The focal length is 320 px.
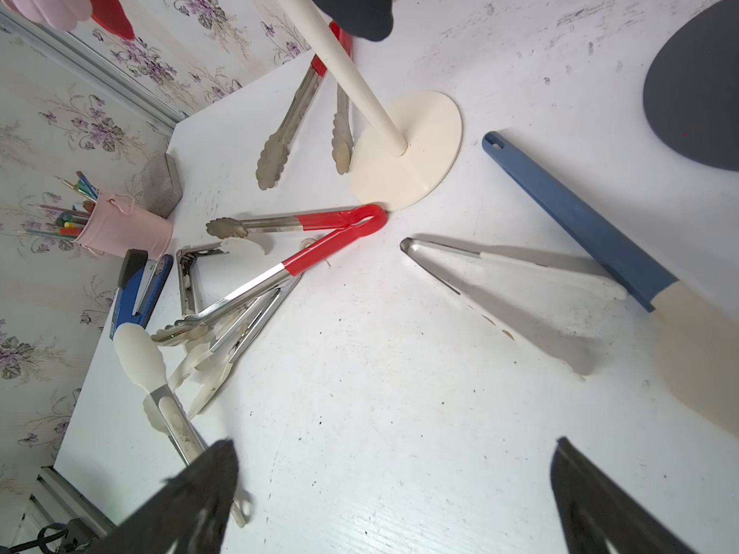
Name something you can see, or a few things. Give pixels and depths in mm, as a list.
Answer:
- blue stapler [142,291]: 567 mm
- grey block [162,185]: 645 mm

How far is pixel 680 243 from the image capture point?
0.196 meters

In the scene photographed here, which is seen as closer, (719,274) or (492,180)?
(719,274)

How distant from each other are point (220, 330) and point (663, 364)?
1.347ft

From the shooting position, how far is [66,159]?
68.3 centimetres

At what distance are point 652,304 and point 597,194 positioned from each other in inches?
3.79

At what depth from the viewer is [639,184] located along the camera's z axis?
219mm

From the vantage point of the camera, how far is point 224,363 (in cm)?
40.0

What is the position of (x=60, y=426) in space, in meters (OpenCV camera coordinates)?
(-0.602, 0.274, 0.663)

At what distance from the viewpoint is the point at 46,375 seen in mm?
651

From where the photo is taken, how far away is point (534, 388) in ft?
0.719

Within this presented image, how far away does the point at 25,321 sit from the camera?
2.077 ft

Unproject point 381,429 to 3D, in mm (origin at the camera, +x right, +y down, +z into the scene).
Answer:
(11, 122, 274)

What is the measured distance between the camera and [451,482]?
0.232 meters

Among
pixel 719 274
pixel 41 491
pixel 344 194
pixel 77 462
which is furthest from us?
pixel 41 491

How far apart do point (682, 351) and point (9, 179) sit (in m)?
0.965

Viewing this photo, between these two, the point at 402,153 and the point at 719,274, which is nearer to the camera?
the point at 719,274

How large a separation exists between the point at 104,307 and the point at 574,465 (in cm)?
89.5
